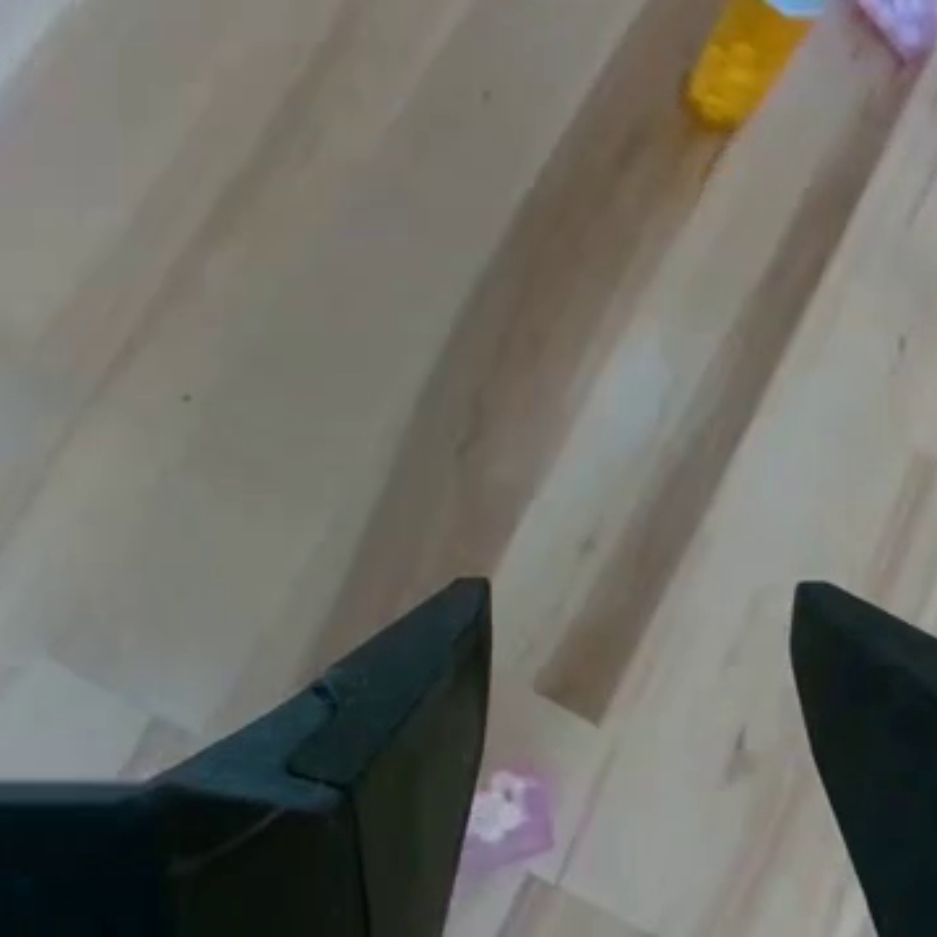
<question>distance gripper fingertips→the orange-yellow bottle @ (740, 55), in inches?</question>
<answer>about 7.3 inches</answer>
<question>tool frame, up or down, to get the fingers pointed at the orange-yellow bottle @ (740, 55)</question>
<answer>up</answer>
